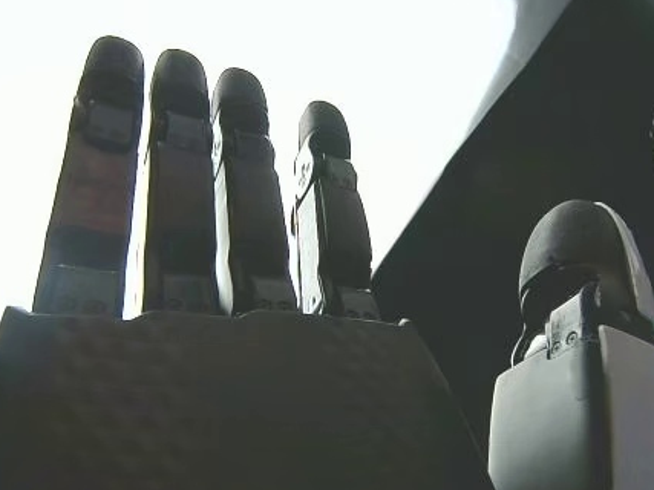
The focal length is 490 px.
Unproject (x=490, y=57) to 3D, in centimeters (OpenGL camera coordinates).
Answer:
(17.1, 19.5, -51.5)

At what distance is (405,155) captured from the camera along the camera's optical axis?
520mm

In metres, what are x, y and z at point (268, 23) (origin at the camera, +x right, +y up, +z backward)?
(-0.048, 0.182, -0.418)

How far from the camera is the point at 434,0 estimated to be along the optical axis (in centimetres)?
46.5

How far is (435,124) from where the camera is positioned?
521 mm

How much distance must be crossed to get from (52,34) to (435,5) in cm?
32.5

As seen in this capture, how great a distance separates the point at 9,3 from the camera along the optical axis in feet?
1.13

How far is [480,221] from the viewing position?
0.60m

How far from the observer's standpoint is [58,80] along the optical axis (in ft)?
1.23

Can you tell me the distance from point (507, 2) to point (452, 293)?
33.2 cm

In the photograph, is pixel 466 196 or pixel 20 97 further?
pixel 466 196

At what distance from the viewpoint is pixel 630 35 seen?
1.925 ft

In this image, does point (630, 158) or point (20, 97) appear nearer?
point (20, 97)

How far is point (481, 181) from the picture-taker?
22.81 inches

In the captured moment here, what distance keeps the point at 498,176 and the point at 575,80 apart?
0.14m

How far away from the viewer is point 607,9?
1.830 ft

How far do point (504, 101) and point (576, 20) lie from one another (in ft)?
0.41

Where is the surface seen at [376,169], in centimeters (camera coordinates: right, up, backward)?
(5.1, 7.8, -51.5)

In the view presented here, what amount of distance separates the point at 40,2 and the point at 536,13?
460mm

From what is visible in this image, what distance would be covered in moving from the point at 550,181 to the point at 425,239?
0.615 ft

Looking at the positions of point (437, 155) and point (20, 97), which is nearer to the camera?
point (20, 97)
